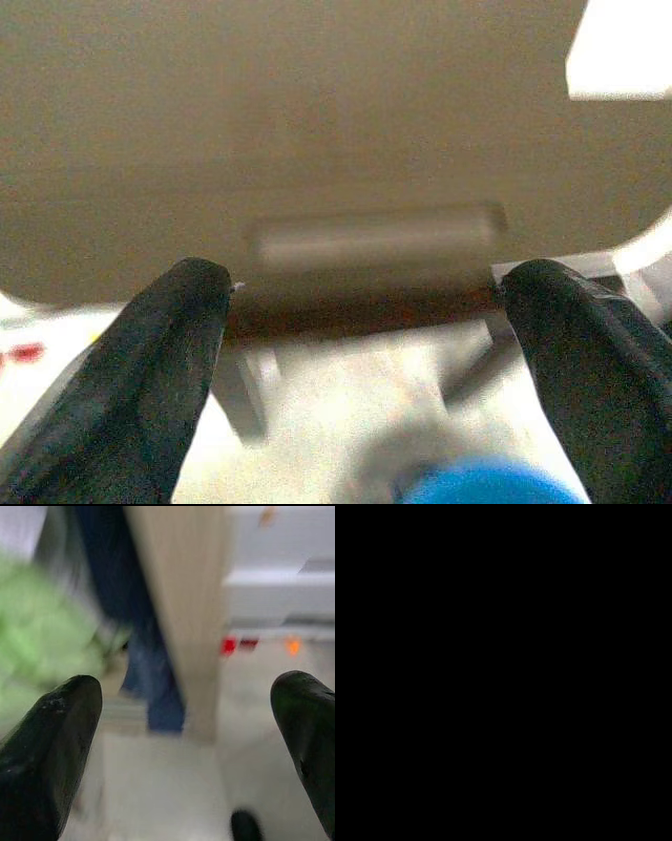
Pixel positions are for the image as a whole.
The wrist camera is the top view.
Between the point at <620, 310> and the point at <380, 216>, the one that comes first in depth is the point at <620, 310>.
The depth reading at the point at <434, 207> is 208 millimeters.
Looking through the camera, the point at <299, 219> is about 199 millimeters away.
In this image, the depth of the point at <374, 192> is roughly 196 millimeters.
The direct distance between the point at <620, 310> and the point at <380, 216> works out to 140 millimeters.
